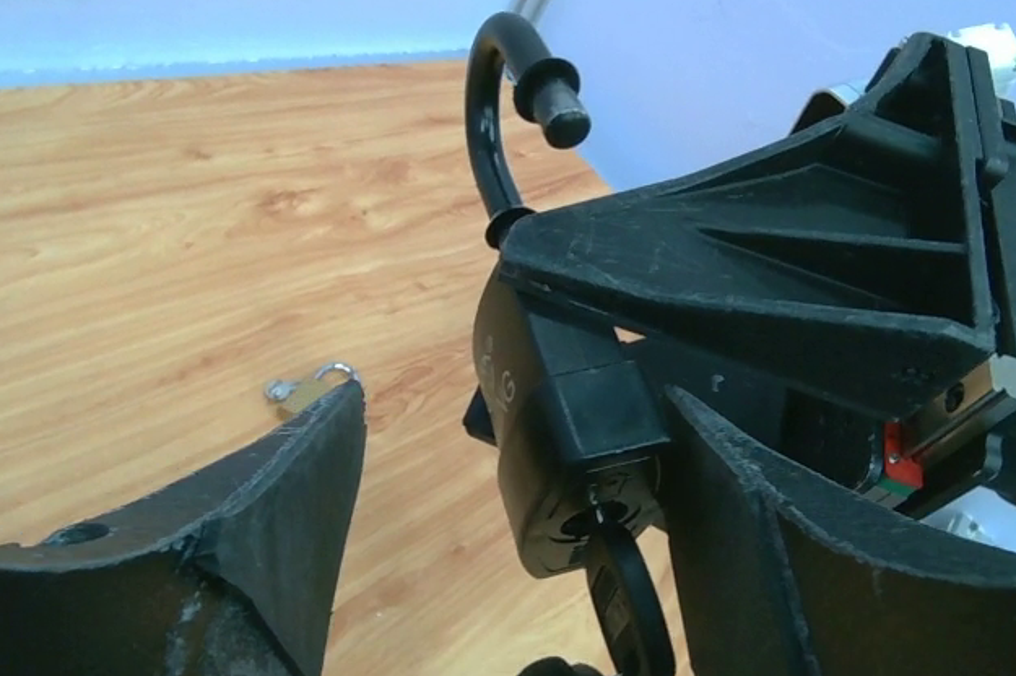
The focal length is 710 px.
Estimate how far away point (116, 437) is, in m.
0.38
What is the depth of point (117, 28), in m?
0.55
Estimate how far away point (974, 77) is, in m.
0.15
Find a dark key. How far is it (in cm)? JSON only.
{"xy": [626, 602], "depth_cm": 11.5}
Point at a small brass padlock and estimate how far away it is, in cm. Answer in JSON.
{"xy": [286, 390], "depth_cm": 44.0}
